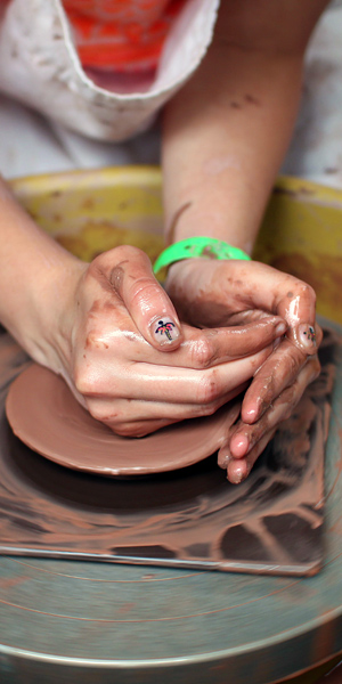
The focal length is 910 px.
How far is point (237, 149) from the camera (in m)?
0.711
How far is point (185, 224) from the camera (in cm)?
68.3
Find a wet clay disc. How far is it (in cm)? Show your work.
Position in the image: (97, 441)
Endpoints: (6, 409), (213, 453)
Apparent size = √((213 - 6)² + (453 - 409)²) = 212 px
Physical size ≈ 12.2 cm
Distance from the camera = focal length · physical size / apparent size = 910 · 12.2 / 212 = 52.4 cm
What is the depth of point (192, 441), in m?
0.518
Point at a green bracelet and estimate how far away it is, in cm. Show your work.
Position in the image: (197, 251)
Endpoints: (156, 259), (247, 254)
Apparent size = √((247 - 156)² + (259 - 254)²) = 91 px
Physical size ≈ 6.3 cm
Distance from the camera = focal length · physical size / apparent size = 910 · 6.3 / 91 = 63.0 cm
